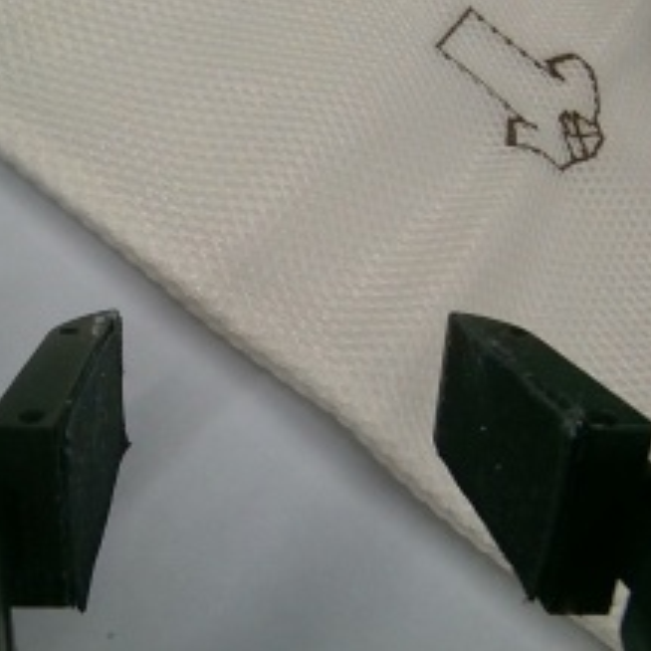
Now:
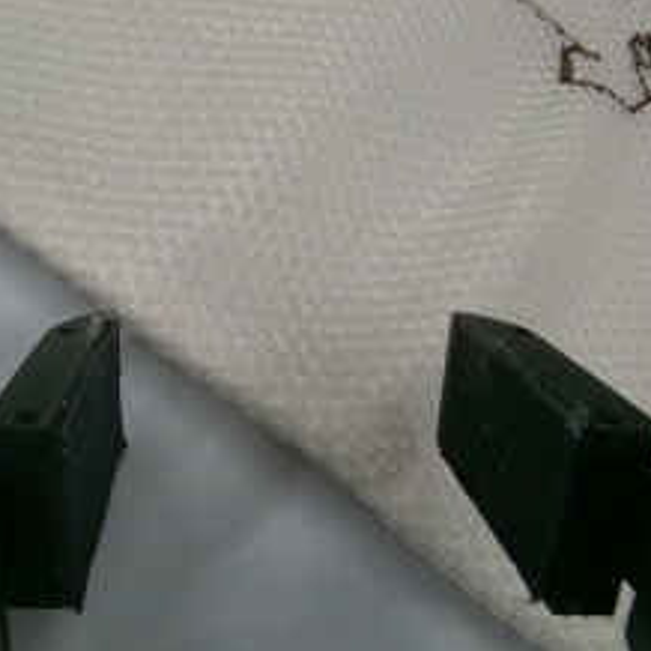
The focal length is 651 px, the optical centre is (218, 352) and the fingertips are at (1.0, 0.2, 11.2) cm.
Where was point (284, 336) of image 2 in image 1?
[304, 319]
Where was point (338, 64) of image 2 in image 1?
[342, 120]
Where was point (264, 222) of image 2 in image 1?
[286, 236]
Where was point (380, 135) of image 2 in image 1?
[372, 176]
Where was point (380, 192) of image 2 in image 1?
[372, 219]
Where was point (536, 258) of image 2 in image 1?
[487, 274]
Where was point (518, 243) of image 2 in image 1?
[474, 262]
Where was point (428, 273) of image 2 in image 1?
[408, 280]
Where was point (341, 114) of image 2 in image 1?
[342, 159]
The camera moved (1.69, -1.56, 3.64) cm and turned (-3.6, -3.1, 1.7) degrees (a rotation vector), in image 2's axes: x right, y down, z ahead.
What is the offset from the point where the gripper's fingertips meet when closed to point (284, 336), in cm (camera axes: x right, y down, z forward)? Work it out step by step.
Match in image 1: (304, 319)
Lens distortion: small
Corrected for the turn = (304, 319) rotated by (3.6, 3.1, -1.7) degrees = (339, 274)
Disparity in y = 274 − 336 = -62 px
Pixels from centre = 274 − 352 = -78 px
Depth = (focal length × move down − pixels from centre × move ahead) ÷ disparity = (651 × (-1.56) − (-78) × 3.64) ÷ (-62) = (-1015.56 − (-283.92)) ÷ (-62) = -731.64 ÷ (-62) = 11.8 cm
Right of the camera = (x − centre x) × depth ÷ focal length = (284 − 218) × 11.8 ÷ 651 = 1.2 cm
Down from the camera = (y − centre y) × depth ÷ focal length = (336 − 352) × 11.8 ÷ 651 = -0.3 cm
Offset = (right, down, depth) − fingertips = (1.2, -0.3, 11.8) − (1.0, 0.2, 11.2) = (0.2, -0.5, 0.6) cm
Between the fingers? maybe
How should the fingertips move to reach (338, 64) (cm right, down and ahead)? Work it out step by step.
Match in image 1: (342, 120)
Lens distortion: small
Corrected for the turn = (342, 120) rotated by (3.6, 3.1, -1.7) degrees = (375, 65)
Disparity in x = 375 − 338 = 37 px
Pixels from centre = 375 − 218 = 157 px
Depth = (focal length × move right − pixels from centre × move ahead) ÷ disparity = (651 × 1.69 − 157 × 3.64) ÷ 37 = (1100.19 − 571.48) ÷ 37 = 528.71 ÷ 37 = 14.3 cm
Right of the camera = (x − centre x) × depth ÷ focal length = (338 − 218) × 14.3 ÷ 651 = 2.6 cm
Down from the camera = (y − centre y) × depth ÷ focal length = (64 − 352) × 14.3 ÷ 651 = -6.3 cm
Offset = (right, down, depth) − fingertips = (2.6, -6.3, 14.3) − (1.0, 0.2, 11.2) = (1.6, -6.5, 3.1) cm
Between the fingers? no
